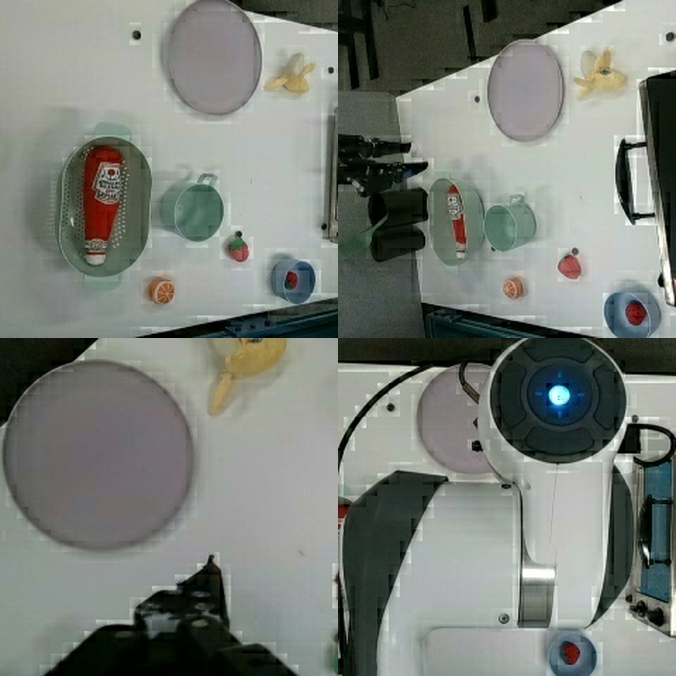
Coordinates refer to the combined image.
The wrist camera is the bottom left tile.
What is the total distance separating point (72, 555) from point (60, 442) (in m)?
0.15

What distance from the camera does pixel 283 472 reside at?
573mm

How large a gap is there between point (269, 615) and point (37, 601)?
30.4 centimetres

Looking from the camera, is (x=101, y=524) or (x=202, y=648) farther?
(x=101, y=524)

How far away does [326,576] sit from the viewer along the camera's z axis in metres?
0.57

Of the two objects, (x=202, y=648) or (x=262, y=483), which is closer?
(x=202, y=648)

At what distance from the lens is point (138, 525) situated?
56.8 cm

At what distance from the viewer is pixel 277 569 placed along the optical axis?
1.876 ft

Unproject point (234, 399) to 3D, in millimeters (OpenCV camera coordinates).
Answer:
(87, -144, 574)

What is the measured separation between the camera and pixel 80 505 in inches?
22.14

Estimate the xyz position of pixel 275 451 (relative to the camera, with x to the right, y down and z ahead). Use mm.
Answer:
(142, -75, 573)

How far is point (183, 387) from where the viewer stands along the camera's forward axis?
1.887ft

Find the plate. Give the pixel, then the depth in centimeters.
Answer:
[97, 455], 55.8 centimeters

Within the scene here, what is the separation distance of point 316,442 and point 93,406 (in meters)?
0.30

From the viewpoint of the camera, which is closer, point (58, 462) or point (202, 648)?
point (202, 648)

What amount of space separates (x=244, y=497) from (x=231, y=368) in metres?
0.17

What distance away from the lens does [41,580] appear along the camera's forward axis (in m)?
0.58

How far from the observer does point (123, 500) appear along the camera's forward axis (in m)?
0.56
